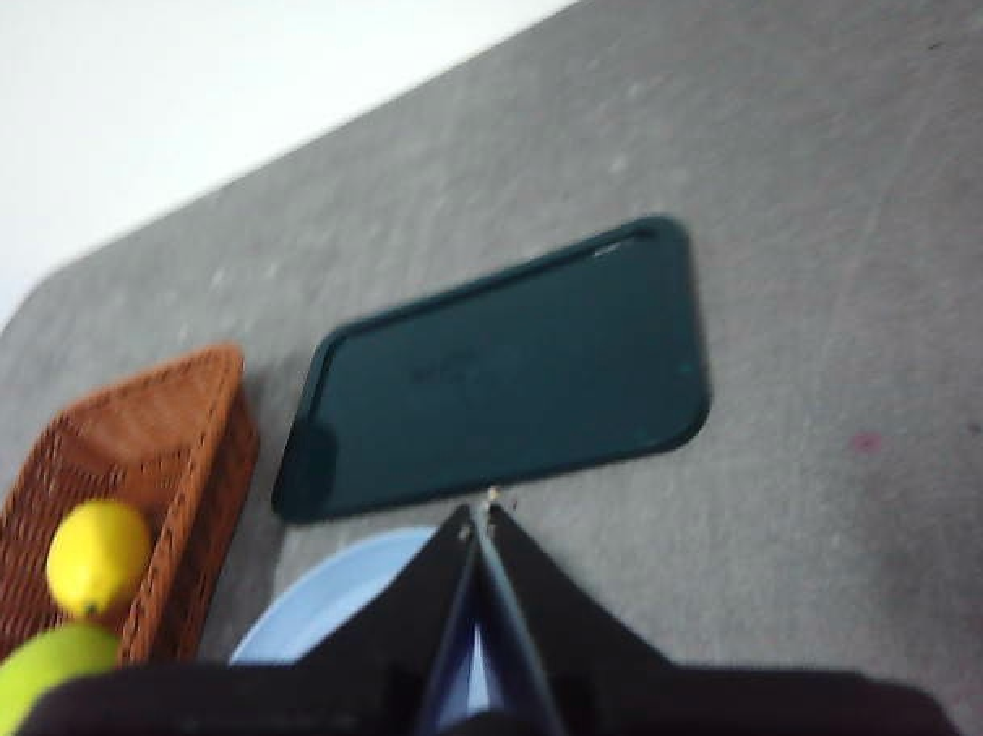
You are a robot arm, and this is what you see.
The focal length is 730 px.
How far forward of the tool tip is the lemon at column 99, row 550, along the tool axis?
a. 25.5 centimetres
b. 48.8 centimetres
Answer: a. 25.5 centimetres
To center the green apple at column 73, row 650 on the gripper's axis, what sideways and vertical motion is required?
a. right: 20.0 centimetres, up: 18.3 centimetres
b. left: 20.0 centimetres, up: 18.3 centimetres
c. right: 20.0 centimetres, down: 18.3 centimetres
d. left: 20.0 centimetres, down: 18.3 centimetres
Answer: d. left: 20.0 centimetres, down: 18.3 centimetres
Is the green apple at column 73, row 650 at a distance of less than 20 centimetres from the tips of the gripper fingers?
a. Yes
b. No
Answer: b. No
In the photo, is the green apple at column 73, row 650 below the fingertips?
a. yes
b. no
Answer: a. yes
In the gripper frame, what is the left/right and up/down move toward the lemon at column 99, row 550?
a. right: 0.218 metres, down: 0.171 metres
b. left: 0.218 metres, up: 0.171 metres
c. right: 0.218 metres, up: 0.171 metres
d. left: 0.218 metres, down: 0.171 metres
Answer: d. left: 0.218 metres, down: 0.171 metres
